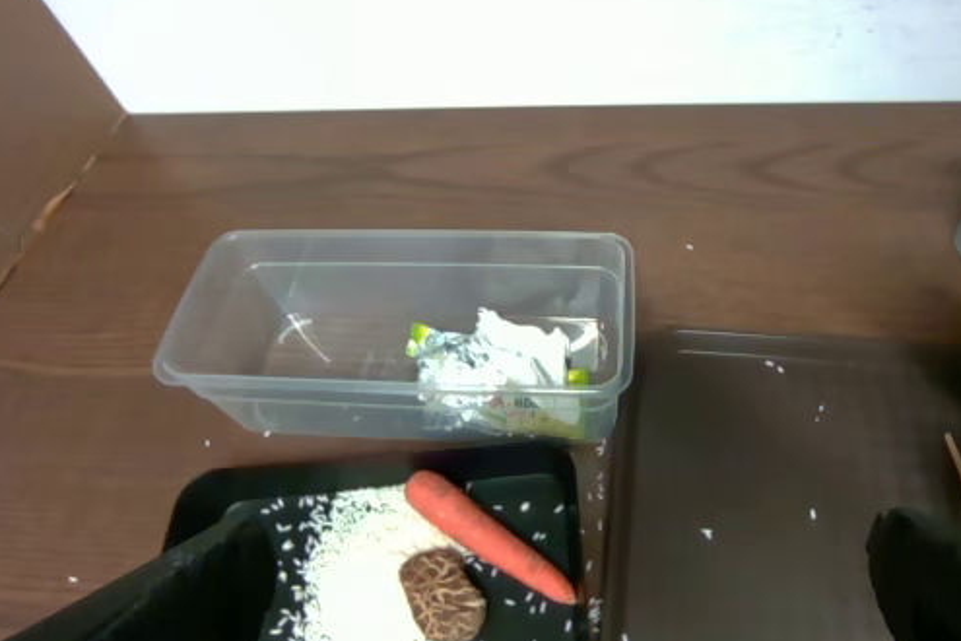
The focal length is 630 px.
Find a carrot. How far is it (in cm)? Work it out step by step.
Pixel: (437, 498)
Opposite edges: (410, 478), (566, 603)
Size in pixels = √((566 − 410)² + (603 − 478)²) = 200 px
Actual size ≈ 13.2 cm
Distance from the camera = focal length × actual size ÷ size in pixels = 630 × 13.2 ÷ 200 = 41.6 cm
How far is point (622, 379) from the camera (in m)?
0.40
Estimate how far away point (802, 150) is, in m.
0.64
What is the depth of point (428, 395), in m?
0.40
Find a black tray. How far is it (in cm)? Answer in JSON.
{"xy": [515, 474], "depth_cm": 45.6}
